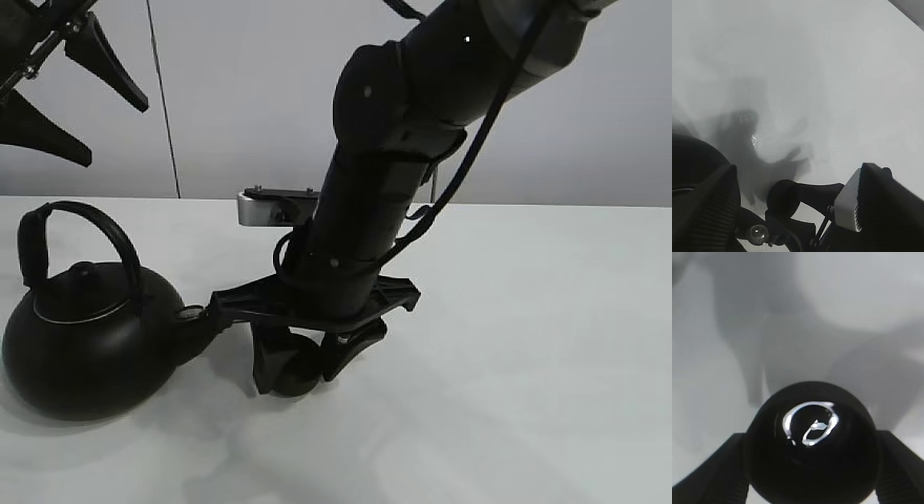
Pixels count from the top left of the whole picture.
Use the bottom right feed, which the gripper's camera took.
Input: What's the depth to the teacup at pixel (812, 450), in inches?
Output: 5.3in
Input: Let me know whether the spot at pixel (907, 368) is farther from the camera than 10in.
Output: no
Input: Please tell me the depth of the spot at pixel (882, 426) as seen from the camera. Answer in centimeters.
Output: 13.9cm
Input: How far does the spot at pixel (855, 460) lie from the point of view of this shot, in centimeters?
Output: 12.7cm
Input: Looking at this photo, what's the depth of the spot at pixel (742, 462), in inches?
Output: 3.9in
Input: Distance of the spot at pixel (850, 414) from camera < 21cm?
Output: yes
